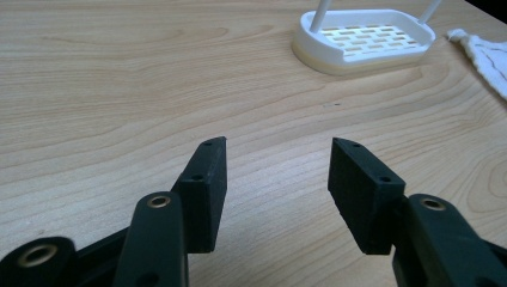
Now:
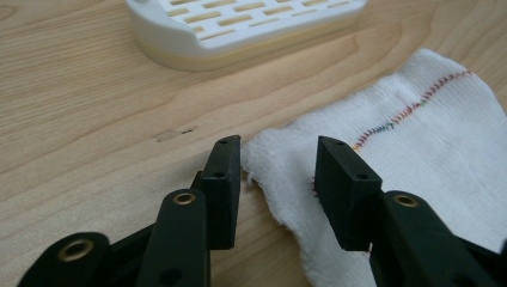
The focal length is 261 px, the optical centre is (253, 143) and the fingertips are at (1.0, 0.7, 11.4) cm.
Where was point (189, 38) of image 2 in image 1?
[339, 54]
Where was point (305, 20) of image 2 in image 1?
[393, 54]
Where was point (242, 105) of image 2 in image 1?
[362, 96]
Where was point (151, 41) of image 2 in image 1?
[313, 53]
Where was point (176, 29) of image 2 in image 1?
[333, 47]
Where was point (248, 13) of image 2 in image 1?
[359, 46]
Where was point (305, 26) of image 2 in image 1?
[392, 58]
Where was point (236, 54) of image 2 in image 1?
[355, 68]
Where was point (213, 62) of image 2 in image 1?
[345, 71]
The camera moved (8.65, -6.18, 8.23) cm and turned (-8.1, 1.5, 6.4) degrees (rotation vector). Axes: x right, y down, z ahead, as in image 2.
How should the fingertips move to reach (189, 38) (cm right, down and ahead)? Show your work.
Match in image 1: (339, 54)
Lens distortion: small
With the camera's turn undone = (339, 54) rotated by (8.1, -1.5, -6.4) degrees = (324, 2)
Shift in x = 324 - 189 = 135 px
Pixels from centre = 324 - 253 = 71 px
Depth = (focal length * move right - pixels from centre * move ahead) / shift = (261 * 8.65 - 71 * 8.23) / 135 = (2257.65 - 584.33) / 135 = 1673.32 / 135 = 12.4 cm
Right of the camera = (x - centre x) * depth / focal length = (189 - 253) * 12.4 / 261 = -3.0 cm
Down from the camera = (y - centre y) * depth / focal length = (38 - 143) * 12.4 / 261 = -5.0 cm
From the fingertips = (right, down, depth) - fingertips = (-3.0, -5.0, 12.4) - (1.0, 0.7, 11.4) = (-4.0, -5.7, 1.0) cm
Would closing now pinch that exact spot? no
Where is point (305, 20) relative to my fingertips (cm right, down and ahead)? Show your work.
Match in image 1: (393, 54)
Lens distortion: small
With the camera's turn undone = (393, 54) rotated by (8.1, -1.5, -6.4) degrees = (380, -4)
Shift in x = 380 - 305 = 75 px
Pixels from centre = 380 - 253 = 127 px
Depth = (focal length * move right - pixels from centre * move ahead) / shift = (261 * 8.65 - 127 * 8.23) / 75 = (2257.65 - 1045.21) / 75 = 1212.44 / 75 = 16.2 cm
Right of the camera = (x - centre x) * depth / focal length = (305 - 253) * 16.2 / 261 = 3.2 cm
Down from the camera = (y - centre y) * depth / focal length = (20 - 143) * 16.2 / 261 = -7.6 cm
From the fingertips = (right, down, depth) - fingertips = (3.2, -7.6, 16.2) - (1.0, 0.7, 11.4) = (2.2, -8.3, 4.8) cm
Would closing now pinch that exact spot? no
